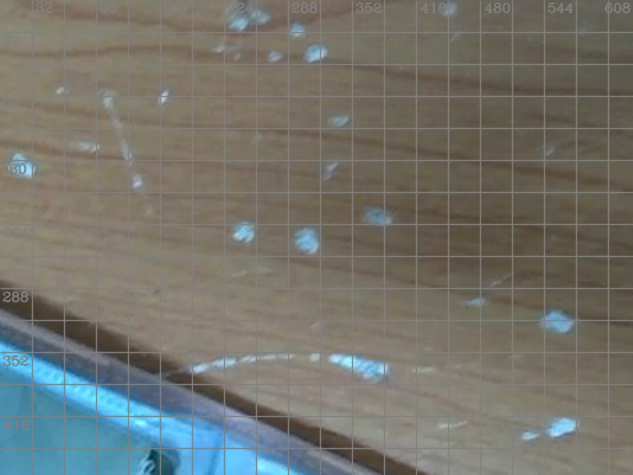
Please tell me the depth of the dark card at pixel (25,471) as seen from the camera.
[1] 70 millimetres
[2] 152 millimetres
[2] 152 millimetres

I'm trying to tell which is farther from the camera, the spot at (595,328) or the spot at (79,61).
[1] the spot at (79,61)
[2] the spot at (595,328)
[1] the spot at (79,61)

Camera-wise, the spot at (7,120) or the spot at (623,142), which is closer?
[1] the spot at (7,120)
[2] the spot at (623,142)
[2] the spot at (623,142)

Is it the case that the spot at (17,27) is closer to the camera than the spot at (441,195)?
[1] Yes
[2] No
[2] No

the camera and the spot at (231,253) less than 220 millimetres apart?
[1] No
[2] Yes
[2] Yes

